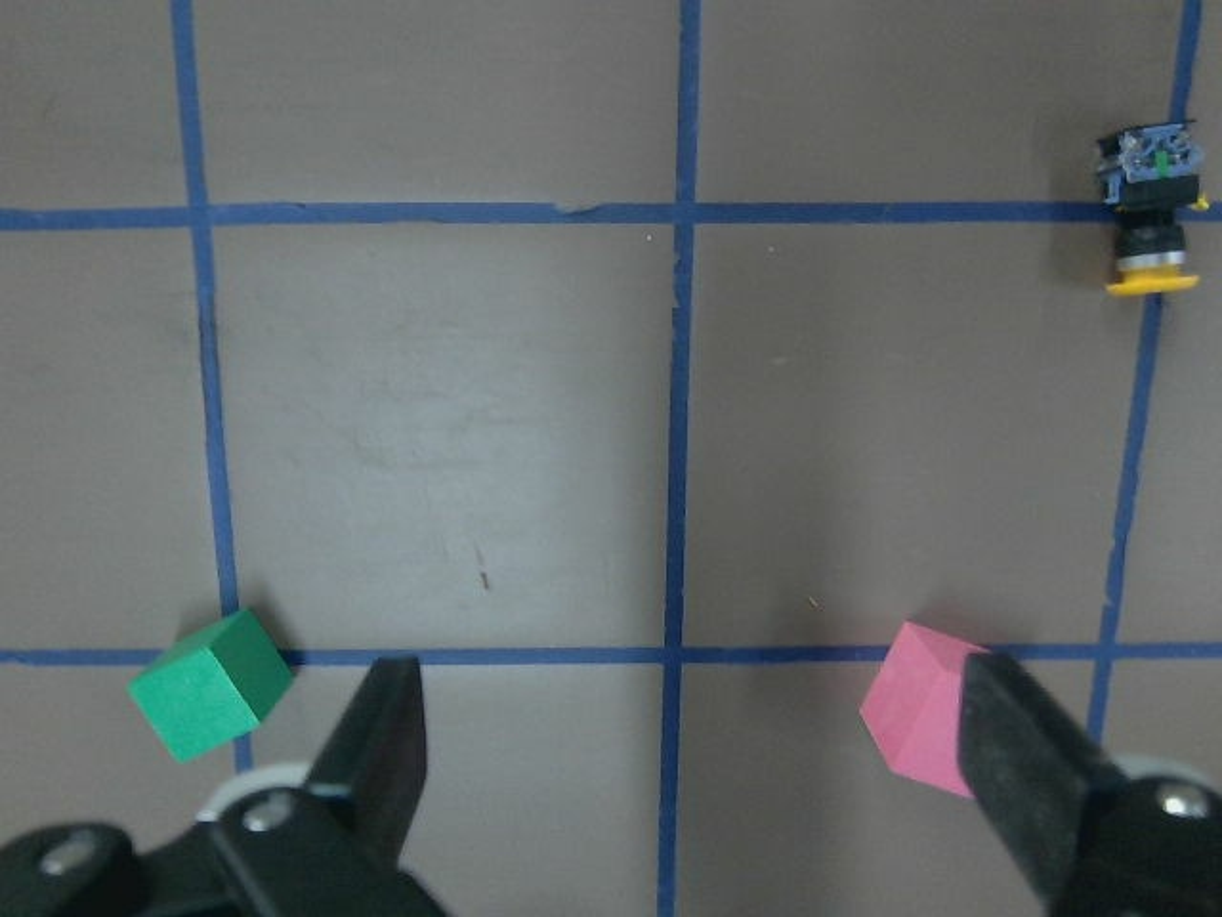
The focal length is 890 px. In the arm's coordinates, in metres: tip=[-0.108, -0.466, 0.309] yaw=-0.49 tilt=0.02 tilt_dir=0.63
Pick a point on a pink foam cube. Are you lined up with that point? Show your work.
Pink foam cube: pixel (909, 707)
Spot straight below the gripper: (657, 417)
Gap right in the image ~ 0.125 m
Gap up in the image ~ -0.142 m
Image right, in the arm's axes = (cos(yaw), sin(yaw)) = (cos(-0.49), sin(-0.49)) = (0.882, -0.471)
Image up, in the arm's axes = (-sin(yaw), cos(yaw)) = (0.471, 0.882)
Move = gap right * image right + gap up * image up = 0.125 * (0.882, -0.471) + (-0.142) * (0.471, 0.882) = (0.043, -0.184) m
Goal = tip + move = (-0.108, -0.466) + (0.043, -0.184) = (-0.065, -0.650) m
Length of the move = sqrt(0.043**2 + (-0.184)**2) = 0.189 m
Lined up (within 0.02 m)? 0.189 >= 0.02, so no
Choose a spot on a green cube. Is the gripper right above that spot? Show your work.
Green cube: pixel (210, 688)
Spot straight below the gripper: (657, 417)
Gap right in the image ~ -0.220 m
Gap up in the image ~ -0.122 m
Image right, in the arm's axes = (cos(yaw), sin(yaw)) = (cos(-0.49), sin(-0.49)) = (0.882, -0.471)
Image up, in the arm's axes = (-sin(yaw), cos(yaw)) = (0.471, 0.882)
Move = gap right * image right + gap up * image up = -0.220 * (0.882, -0.471) + (-0.122) * (0.471, 0.882) = (-0.252, -0.004) m
Goal = tip + move = (-0.108, -0.466) + (-0.252, -0.004) = (-0.360, -0.470) m
Length of the move = sqrt((-0.252)**2 + (-0.004)**2) = 0.252 m
Lined up (within 0.02 m)? 0.252 >= 0.02, so no
